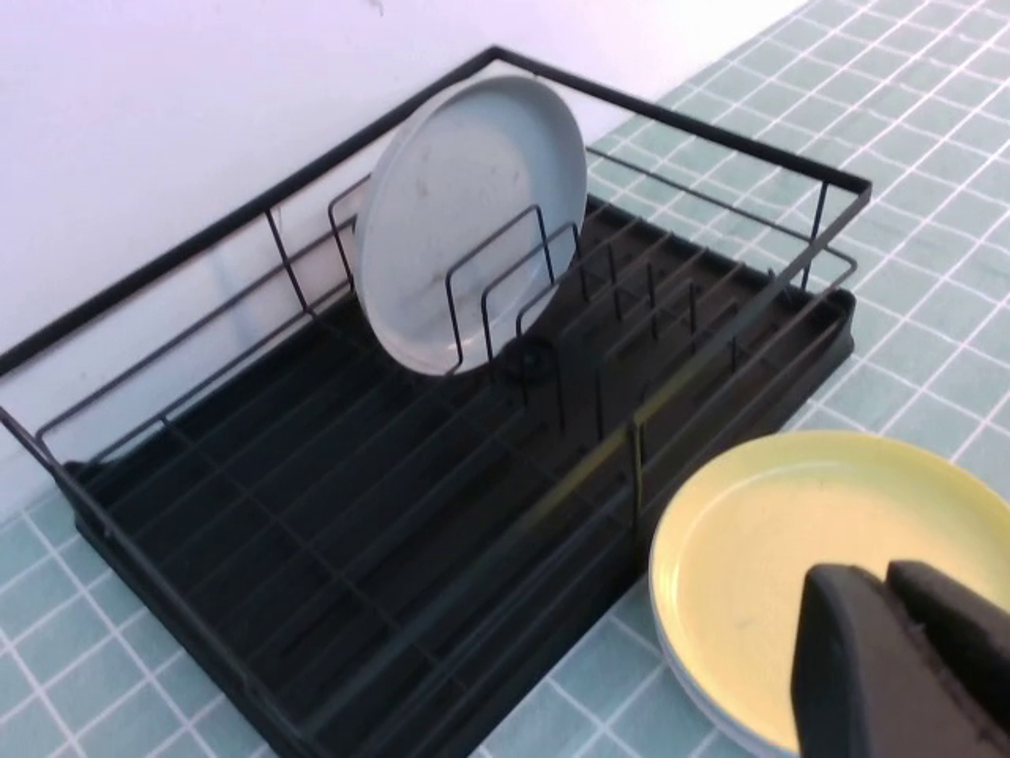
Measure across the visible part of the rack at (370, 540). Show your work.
True size ≈ 43.9 cm
Edges: (161, 619), (711, 126)
Size in the image = sqrt((711 - 161)^2 + (619 - 126)^2) = 739 px
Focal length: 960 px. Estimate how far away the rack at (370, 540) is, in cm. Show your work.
Distance = focal length * true size / size in the image = 960 * 43.9 / 739 = 57.0 cm
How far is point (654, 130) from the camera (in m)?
0.852
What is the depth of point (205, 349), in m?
0.662
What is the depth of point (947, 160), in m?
0.765
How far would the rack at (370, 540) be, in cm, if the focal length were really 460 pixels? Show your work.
Distance = focal length * true size / size in the image = 460 * 43.9 / 739 = 27.3 cm
